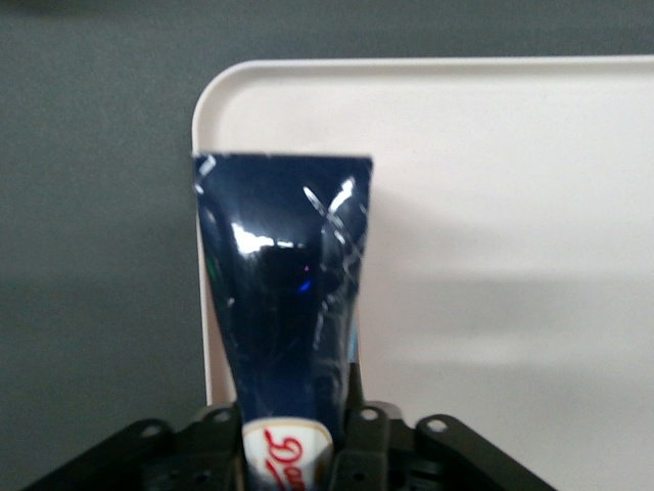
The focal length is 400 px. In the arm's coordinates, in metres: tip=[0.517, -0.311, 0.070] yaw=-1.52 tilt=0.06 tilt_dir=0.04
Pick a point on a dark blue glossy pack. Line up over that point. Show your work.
Dark blue glossy pack: pixel (280, 276)
Going straight down, the gripper lands at: (300, 377)
Offset right in the image ≈ 0.002 m
Offset up in the image ≈ 0.054 m
Image right, in the arm's axes = (cos(yaw), sin(yaw)) = (cos(-1.52), sin(-1.52)) = (0.051, -0.999)
Image up, in the arm's axes = (-sin(yaw), cos(yaw)) = (0.999, 0.051)
Move = offset right × image right + offset up × image up = 0.002 × (0.051, -0.999) + 0.054 × (0.999, 0.051) = (0.054, 0.001) m
New position = tip + move = (0.517, -0.311) + (0.054, 0.001) = (0.571, -0.310) m
Distance to move = √(0.054² + 0.001²) = 0.054 m
Lined up already (within 0.02 m)? 0.054 ≥ 0.02, so no
